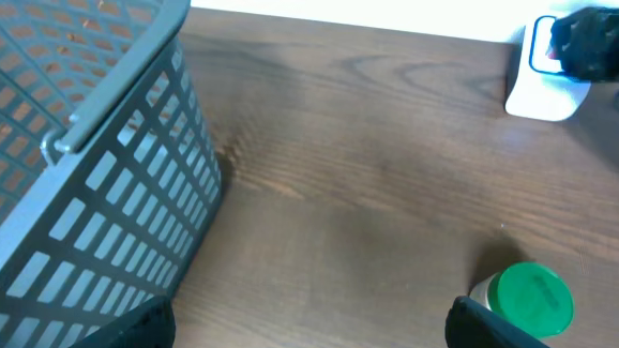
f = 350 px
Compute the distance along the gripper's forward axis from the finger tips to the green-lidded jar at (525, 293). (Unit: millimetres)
175mm.
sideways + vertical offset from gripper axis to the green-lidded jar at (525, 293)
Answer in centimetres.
20.1cm to the right, 15.1cm down.
